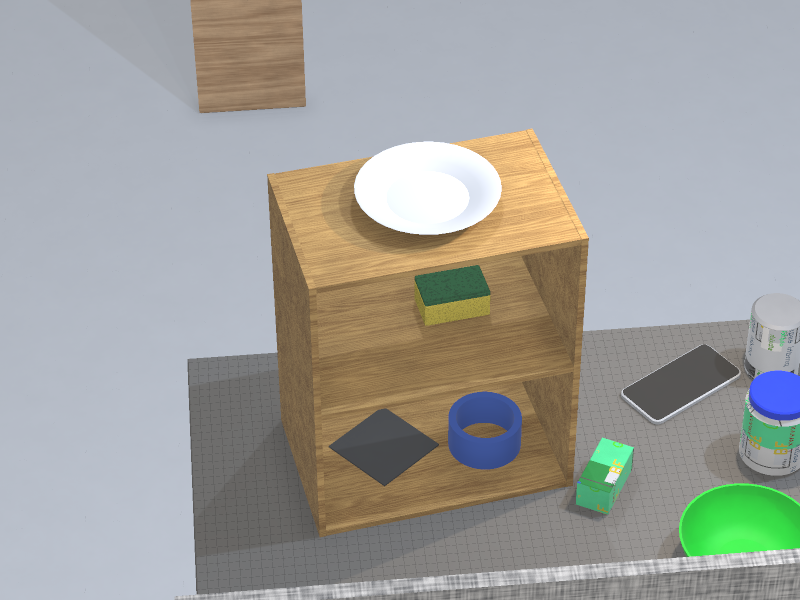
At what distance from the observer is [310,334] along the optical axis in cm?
264.9

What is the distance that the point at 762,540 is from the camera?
9.400 ft

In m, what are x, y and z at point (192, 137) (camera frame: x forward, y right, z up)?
(4.954, -0.452, 0.354)

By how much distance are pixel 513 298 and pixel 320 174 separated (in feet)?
1.035

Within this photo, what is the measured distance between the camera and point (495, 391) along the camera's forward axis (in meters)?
3.063

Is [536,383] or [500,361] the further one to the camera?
[536,383]

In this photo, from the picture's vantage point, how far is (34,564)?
13.252ft

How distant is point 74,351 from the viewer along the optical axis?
4450mm

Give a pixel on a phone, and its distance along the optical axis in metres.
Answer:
(680,384), 3.071 metres

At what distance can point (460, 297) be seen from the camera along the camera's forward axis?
283.7 centimetres

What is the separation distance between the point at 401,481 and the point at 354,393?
0.218 meters

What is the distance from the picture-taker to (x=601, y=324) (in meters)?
4.499

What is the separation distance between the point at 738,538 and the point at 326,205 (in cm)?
67.8

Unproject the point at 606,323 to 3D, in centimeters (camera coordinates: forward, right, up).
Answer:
(450.1, 40.8, -4.6)

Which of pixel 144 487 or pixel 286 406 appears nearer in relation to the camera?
pixel 286 406

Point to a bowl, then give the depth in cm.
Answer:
(739, 521), 288.0 cm

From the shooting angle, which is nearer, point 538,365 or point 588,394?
point 538,365

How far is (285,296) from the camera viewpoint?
279.1cm

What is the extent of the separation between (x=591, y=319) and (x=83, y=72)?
1.375 meters
